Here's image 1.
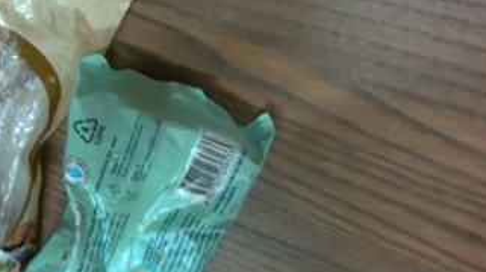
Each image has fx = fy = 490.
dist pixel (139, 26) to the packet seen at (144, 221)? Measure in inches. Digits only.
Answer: 3.1
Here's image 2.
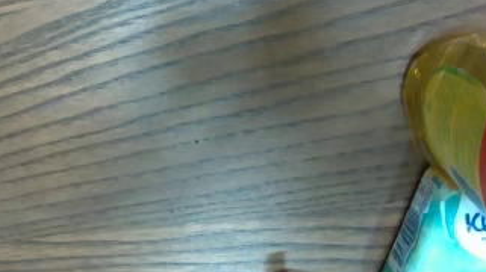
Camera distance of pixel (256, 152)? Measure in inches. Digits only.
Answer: 9.2
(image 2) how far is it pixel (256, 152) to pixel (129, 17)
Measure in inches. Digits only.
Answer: 3.4
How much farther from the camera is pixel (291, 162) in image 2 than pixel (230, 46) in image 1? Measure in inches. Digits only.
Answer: 1.7
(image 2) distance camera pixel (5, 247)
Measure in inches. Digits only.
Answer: 10.2
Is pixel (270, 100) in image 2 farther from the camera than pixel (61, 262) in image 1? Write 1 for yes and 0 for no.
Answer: 1
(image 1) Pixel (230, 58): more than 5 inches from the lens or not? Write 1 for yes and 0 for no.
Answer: 1
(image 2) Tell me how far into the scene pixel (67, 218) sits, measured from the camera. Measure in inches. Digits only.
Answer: 9.8
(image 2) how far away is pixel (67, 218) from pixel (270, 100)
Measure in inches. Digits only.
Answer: 4.8
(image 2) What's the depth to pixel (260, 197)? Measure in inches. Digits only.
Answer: 9.5
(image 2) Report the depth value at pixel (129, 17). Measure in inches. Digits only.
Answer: 8.5
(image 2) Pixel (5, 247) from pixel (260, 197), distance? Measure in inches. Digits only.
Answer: 5.7
